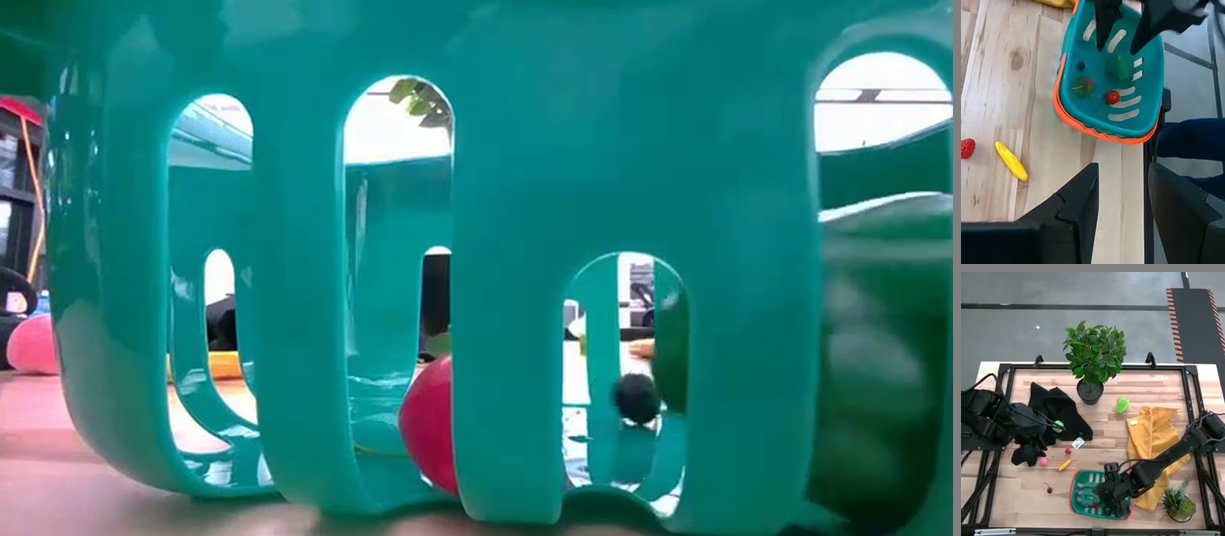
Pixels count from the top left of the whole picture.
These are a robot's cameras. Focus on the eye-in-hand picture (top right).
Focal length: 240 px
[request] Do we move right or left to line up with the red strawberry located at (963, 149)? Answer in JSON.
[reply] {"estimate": "left"}
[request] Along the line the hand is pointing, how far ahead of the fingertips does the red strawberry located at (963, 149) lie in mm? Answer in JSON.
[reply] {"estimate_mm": 177}
